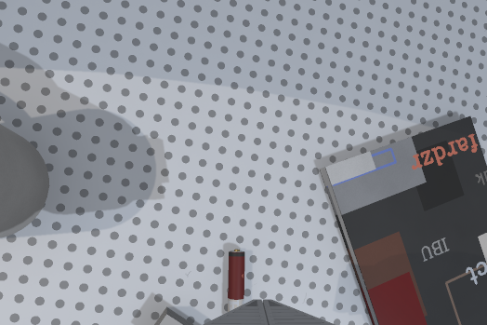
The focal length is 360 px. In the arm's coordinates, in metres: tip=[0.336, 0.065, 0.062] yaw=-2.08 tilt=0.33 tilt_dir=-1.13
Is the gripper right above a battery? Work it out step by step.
Battery: pixel (236, 279)
Going straight down, the gripper lands at: (226, 273)
Gap right in the image ~ 0.004 m
Gap up in the image ~ -0.003 m
Image right, in the arm's axes = (cos(yaw), sin(yaw)) = (cos(-2.08), sin(-2.08)) = (-0.487, -0.873)
Image up, in the arm's axes = (-sin(yaw), cos(yaw)) = (0.873, -0.487)
Move = gap right * image right + gap up * image up = 0.004 * (-0.487, -0.873) + (-0.003) * (0.873, -0.487) = (-0.005, -0.002) m
Goal = tip + move = (0.336, 0.065) + (-0.005, -0.002) = (0.331, 0.063) m
Length of the move = sqrt((-0.005)**2 + (-0.002)**2) = 0.005 m
Lined up (within 0.02 m)? 0.005 < 0.02, so yes
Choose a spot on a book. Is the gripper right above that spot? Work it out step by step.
Book: pixel (435, 254)
Going straight down, the gripper lands at: (226, 273)
Gap right in the image ~ 0.149 m
Gap up in the image ~ 0.010 m
Image right, in the arm's axes = (cos(yaw), sin(yaw)) = (cos(-2.08), sin(-2.08)) = (-0.487, -0.873)
Image up, in the arm's axes = (-sin(yaw), cos(yaw)) = (0.873, -0.487)
Move = gap right * image right + gap up * image up = 0.149 * (-0.487, -0.873) + 0.010 * (0.873, -0.487) = (-0.064, -0.135) m
Goal = tip + move = (0.336, 0.065) + (-0.064, -0.135) = (0.272, -0.070) m
Length of the move = sqrt((-0.064)**2 + (-0.135)**2) = 0.149 m
Lined up (within 0.02 m)? 0.149 >= 0.02, so no
